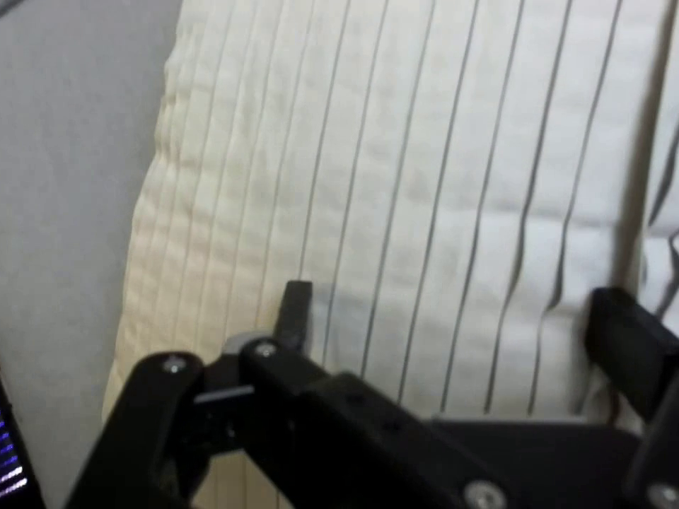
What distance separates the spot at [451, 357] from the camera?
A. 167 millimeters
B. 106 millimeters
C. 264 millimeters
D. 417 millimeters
A
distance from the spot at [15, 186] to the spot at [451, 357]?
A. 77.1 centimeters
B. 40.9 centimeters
B
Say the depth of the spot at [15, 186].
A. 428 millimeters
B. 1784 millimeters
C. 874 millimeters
A
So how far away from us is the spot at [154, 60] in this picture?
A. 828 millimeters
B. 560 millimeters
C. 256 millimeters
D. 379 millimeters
D
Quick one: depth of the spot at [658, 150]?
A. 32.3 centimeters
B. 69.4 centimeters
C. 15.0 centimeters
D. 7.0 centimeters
C
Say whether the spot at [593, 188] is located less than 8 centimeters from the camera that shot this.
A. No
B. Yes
A
